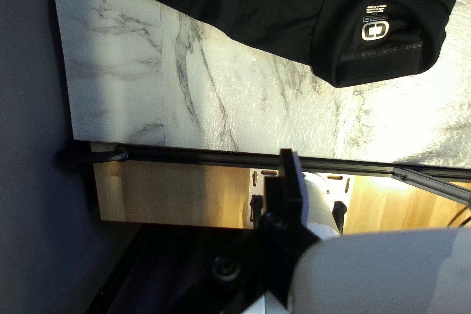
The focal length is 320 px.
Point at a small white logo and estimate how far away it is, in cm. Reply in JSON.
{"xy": [375, 28], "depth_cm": 47.0}
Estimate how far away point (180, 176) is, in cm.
58.1
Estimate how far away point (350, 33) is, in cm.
45.9
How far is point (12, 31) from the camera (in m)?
0.416
